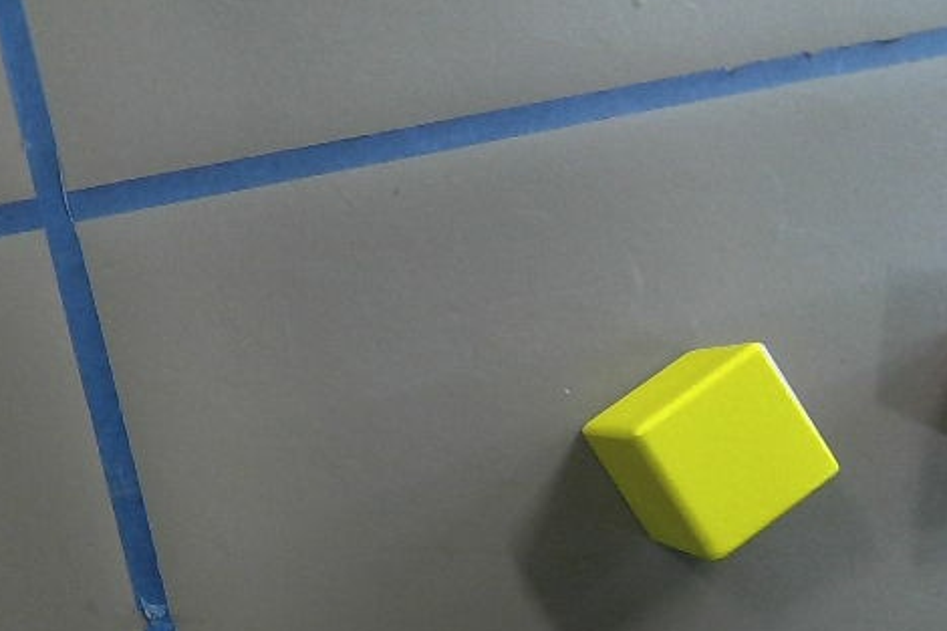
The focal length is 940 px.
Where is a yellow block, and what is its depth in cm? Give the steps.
Pixel: (714, 452)
Endpoints: (630, 506), (794, 396)
Apparent size = √((794 - 630)² + (506 - 396)²) = 197 px
Real size ≈ 6.3 cm
Distance from the camera = focal length × real size / apparent size = 940 × 6.3 / 197 = 30.1 cm
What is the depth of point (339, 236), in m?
0.310
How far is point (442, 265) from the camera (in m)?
0.315
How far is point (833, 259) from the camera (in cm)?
33.6
